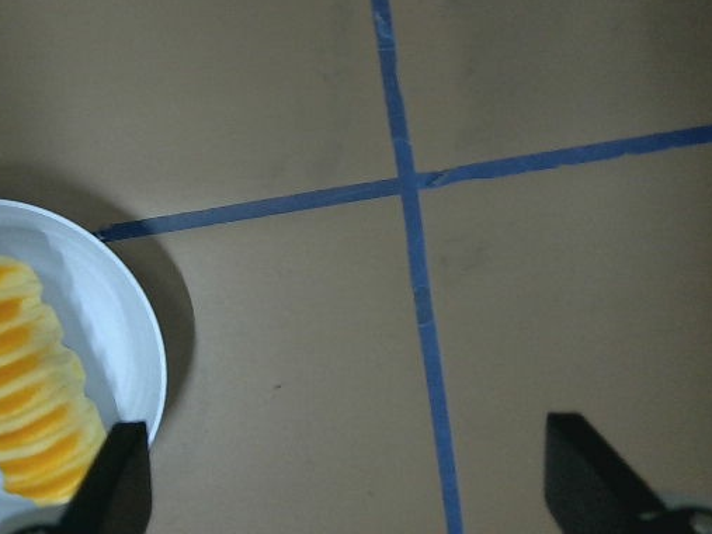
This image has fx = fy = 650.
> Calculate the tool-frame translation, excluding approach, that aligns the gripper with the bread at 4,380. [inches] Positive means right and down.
[-6.7, 2.5]
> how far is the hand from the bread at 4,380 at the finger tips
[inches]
10.2
